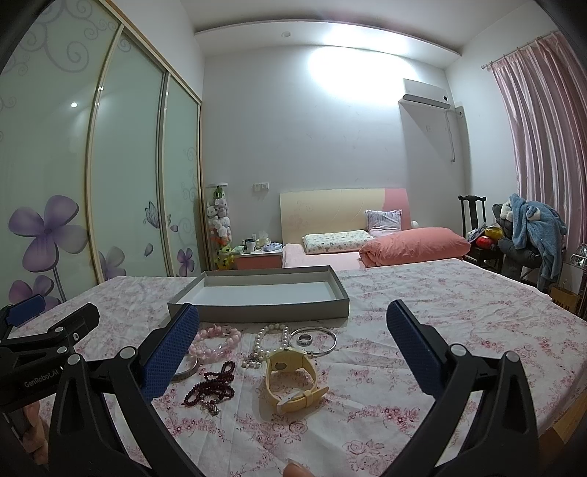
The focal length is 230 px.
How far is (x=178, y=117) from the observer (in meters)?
1.771

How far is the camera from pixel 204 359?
0.263 meters

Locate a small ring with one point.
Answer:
[305,338]

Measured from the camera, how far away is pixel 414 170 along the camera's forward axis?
2.441 m

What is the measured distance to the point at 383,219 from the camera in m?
2.310

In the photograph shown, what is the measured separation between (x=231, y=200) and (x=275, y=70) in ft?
5.697

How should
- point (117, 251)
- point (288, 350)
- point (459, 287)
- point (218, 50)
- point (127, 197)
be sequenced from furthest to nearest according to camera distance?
1. point (218, 50)
2. point (127, 197)
3. point (117, 251)
4. point (459, 287)
5. point (288, 350)

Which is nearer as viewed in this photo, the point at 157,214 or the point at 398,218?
the point at 157,214

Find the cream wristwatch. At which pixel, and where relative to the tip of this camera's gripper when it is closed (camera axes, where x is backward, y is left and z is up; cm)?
[290,378], offset (-9.9, 0.5, -12.6)

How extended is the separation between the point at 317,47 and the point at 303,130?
1.328 meters

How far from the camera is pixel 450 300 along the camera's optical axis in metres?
0.355

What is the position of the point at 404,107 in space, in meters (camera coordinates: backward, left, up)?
(-2.331, -1.449, 1.700)

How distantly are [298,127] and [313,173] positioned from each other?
0.578 metres

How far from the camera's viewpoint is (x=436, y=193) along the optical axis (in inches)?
97.58

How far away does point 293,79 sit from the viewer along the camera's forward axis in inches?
89.23

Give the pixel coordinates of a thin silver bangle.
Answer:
[331,342]

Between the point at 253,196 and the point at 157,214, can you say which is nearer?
the point at 157,214

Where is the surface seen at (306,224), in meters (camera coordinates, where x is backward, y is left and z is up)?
(-2.415, -0.135, 0.150)

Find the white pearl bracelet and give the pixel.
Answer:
(272, 338)

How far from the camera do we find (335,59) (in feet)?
7.299

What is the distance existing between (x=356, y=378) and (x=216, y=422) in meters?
0.160
